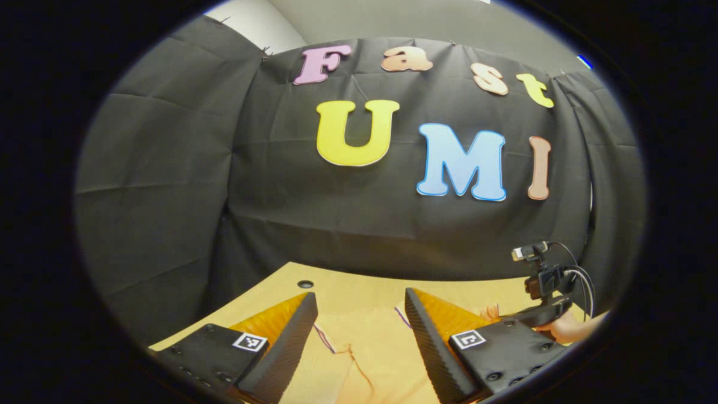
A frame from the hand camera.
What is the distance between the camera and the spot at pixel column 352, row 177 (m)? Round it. 0.74
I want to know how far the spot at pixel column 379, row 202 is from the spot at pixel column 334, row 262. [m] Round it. 0.34
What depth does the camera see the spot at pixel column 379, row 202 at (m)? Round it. 0.72
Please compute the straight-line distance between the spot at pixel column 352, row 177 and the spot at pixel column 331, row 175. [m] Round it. 0.09
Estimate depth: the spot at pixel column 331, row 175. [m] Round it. 0.76
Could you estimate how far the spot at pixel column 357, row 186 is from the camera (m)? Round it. 0.74
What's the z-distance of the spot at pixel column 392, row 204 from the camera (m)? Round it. 0.72
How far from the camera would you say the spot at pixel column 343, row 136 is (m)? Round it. 0.75
